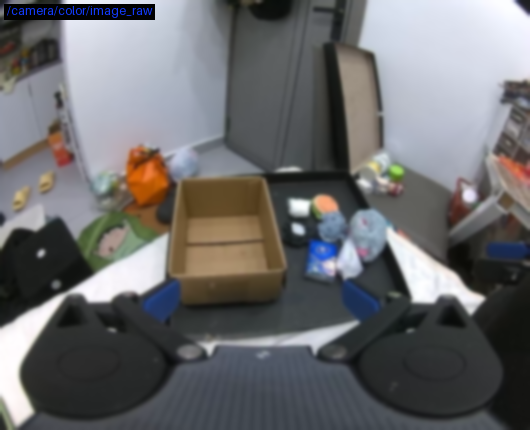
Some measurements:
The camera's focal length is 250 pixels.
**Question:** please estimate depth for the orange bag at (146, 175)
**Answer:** 1048 mm

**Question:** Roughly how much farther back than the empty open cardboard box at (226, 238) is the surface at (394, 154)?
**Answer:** 338 mm

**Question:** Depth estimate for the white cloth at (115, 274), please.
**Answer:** 367 mm

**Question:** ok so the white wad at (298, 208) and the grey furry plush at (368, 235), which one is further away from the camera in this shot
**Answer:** the white wad

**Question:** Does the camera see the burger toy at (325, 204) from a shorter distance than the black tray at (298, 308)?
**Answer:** no

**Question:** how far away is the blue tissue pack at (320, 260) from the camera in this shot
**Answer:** 415 mm

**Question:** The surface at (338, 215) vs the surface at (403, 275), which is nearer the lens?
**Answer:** the surface at (403, 275)

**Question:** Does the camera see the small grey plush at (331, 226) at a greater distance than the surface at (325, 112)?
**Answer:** no

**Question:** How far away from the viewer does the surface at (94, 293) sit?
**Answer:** 333 mm

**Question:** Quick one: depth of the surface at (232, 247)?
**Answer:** 435 mm

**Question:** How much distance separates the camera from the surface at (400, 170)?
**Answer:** 708 mm

